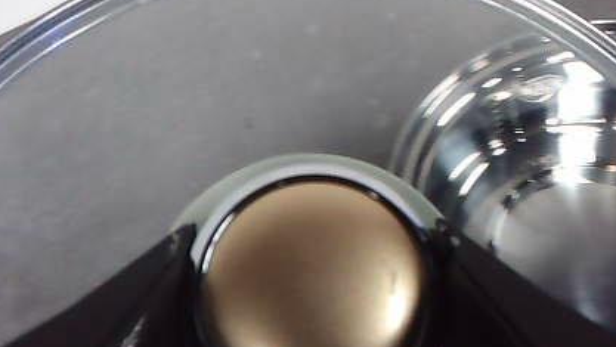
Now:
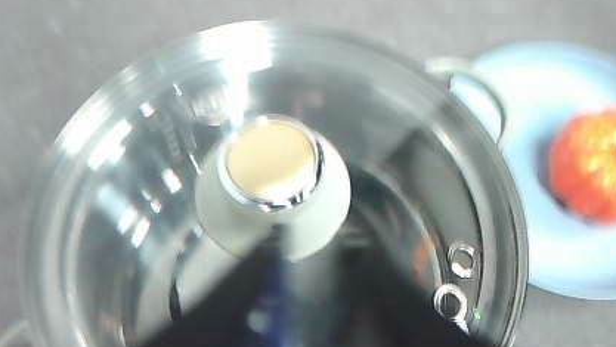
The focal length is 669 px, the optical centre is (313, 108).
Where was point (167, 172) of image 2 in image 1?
[493, 137]
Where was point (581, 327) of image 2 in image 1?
out of view
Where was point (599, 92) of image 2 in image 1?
out of view
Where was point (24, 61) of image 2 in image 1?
[366, 42]
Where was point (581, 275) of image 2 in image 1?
out of view
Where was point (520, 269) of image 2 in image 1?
out of view
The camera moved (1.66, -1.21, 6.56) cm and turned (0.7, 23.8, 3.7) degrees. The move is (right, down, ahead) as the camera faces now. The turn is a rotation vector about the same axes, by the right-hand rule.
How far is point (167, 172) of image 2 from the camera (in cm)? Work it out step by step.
Match in image 1: (493, 137)
Lens distortion: small
Without the rotation = (493, 137) rotated by (-0.7, -23.8, -3.7) degrees = (212, 142)
Parallax in x = 212 - 167 = 45 px
Pixels from centre = 212 - 313 = -101 px
Depth = (focal length · move right - pixels from centre · move ahead) / parallax = (669 · 1.66 - (-101) · 6.56) / 45 = (1110.54 - (-662.56)) / 45 = 1773.1 / 45 = 39.4 cm
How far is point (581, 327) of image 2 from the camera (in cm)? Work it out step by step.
Match in image 1: out of view, so can't triangulate
Depth by eye ≈ 43.6 cm
